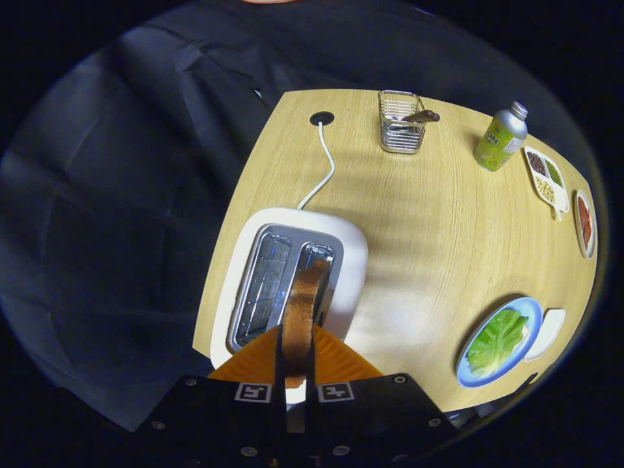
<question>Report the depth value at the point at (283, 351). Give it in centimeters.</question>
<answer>About 10.1 cm.</answer>
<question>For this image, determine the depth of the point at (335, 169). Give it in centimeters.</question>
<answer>About 39.0 cm.</answer>
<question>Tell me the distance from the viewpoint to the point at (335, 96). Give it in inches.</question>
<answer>About 17.7 in.</answer>
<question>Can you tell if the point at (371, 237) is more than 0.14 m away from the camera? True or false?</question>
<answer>True.</answer>
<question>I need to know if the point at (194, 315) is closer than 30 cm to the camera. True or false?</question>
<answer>False.</answer>
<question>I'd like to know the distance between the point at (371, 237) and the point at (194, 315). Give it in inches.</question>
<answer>About 26.9 in.</answer>
